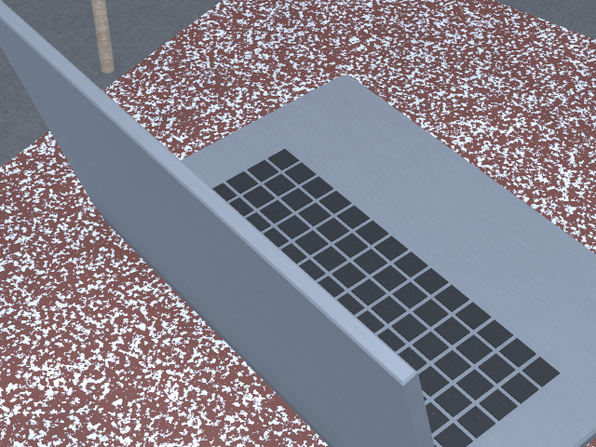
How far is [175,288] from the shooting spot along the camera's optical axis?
0.732 meters

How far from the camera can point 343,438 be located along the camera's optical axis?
1.983 ft

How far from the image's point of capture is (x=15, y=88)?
232.2 cm

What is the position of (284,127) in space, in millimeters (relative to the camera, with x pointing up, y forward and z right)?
(72, 837, -10)

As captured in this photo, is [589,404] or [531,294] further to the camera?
[531,294]

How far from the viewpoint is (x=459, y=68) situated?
908 millimetres

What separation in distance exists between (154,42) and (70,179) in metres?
1.671

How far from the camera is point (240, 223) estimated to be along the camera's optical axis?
0.484 m

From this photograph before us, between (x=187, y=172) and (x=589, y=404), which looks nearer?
(x=187, y=172)

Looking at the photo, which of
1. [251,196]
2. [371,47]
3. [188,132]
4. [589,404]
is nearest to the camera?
[589,404]

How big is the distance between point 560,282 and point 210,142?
281 mm

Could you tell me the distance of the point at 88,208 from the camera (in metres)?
0.792

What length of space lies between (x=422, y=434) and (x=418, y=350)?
8.78 inches

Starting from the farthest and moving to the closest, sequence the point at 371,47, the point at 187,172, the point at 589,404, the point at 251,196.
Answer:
the point at 371,47 > the point at 251,196 > the point at 589,404 > the point at 187,172

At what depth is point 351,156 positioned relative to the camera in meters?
0.814

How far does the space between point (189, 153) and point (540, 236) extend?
0.866 ft

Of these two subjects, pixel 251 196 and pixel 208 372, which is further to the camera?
pixel 251 196

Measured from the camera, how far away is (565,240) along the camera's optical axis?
758 mm

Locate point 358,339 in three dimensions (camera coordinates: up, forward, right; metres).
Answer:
(-0.046, 0.441, 0.024)

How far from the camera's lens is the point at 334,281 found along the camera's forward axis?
72.9 cm

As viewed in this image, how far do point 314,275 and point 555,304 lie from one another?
0.157m

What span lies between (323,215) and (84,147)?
0.627ft

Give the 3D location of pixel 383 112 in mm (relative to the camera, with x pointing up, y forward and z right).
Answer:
(85, 850, 65)
